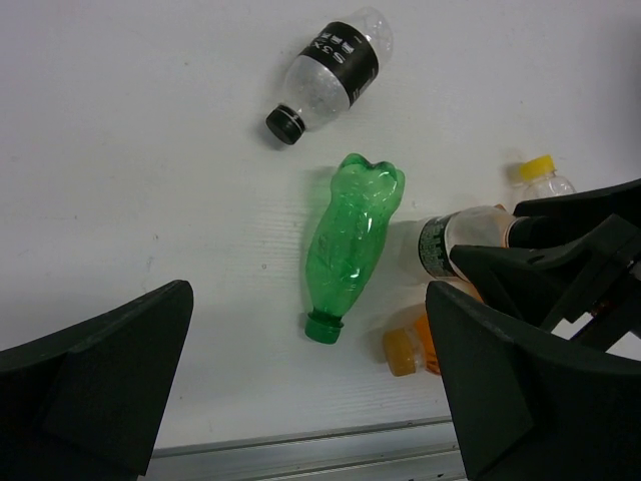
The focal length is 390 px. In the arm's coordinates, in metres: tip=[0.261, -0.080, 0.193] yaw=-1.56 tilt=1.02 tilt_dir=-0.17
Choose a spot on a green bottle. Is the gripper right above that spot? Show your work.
Green bottle: pixel (353, 242)
Spot straight below the gripper: (254, 290)
Error right in the picture ≈ 0.069 m
Error up in the picture ≈ 0.037 m
Picture right, in the arm's axes = (cos(yaw), sin(yaw)) = (cos(-1.56), sin(-1.56)) = (0.011, -1.000)
Picture up, in the arm's axes = (-sin(yaw), cos(yaw)) = (1.000, 0.011)
Move = error right × picture right + error up × picture up = 0.069 × (0.011, -1.000) + 0.037 × (1.000, 0.011) = (0.038, -0.069) m
Target = tip + move = (0.261, -0.080) + (0.038, -0.069) = (0.299, -0.149) m
Distance to move = √(0.038² + (-0.069)²) = 0.079 m
Lined up (within 0.02 m)? 0.079 ≥ 0.02, so no
